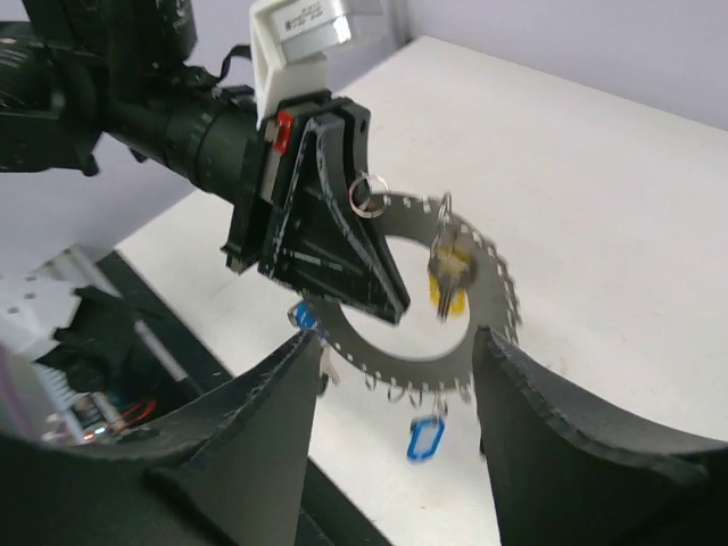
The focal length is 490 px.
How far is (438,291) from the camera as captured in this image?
277 millimetres

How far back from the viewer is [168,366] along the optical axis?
0.604m

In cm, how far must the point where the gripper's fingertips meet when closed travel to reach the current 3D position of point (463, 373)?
16.4

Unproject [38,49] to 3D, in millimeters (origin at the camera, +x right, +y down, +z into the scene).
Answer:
(-168, -116, 265)

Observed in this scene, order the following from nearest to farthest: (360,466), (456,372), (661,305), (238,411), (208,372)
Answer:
(238,411), (456,372), (360,466), (661,305), (208,372)

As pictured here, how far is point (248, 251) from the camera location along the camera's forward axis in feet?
0.902

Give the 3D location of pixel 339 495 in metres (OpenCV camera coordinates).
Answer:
(-0.023, 0.212, 0.467)

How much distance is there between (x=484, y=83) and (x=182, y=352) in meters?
0.633

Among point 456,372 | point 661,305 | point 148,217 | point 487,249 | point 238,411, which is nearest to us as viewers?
point 238,411

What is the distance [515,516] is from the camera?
90 mm

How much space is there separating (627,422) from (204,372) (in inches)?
22.32

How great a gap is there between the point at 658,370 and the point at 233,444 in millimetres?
514

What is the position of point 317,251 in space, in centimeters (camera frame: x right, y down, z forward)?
(-2.5, -1.2, 28.0)

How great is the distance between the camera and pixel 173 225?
2.483ft

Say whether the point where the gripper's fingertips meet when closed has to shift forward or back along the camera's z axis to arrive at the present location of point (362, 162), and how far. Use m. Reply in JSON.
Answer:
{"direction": "forward", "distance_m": 0.129}

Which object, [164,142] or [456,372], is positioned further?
[456,372]

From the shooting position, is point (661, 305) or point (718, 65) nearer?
point (661, 305)

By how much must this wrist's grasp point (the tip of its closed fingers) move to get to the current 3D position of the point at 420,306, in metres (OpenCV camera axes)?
(0.058, 0.021, 0.428)

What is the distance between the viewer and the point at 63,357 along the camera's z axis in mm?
499

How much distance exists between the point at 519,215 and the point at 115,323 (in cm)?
48.7

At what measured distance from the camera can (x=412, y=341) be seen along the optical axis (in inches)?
21.65

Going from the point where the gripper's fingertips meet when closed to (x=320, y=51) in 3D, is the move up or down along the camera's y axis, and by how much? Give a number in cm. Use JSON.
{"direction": "up", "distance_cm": 11.6}

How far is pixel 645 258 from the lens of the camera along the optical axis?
553 millimetres

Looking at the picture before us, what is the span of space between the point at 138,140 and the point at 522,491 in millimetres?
276

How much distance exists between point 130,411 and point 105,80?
41.3 centimetres

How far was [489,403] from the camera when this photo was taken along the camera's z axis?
113 mm

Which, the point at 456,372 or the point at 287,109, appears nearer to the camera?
the point at 287,109
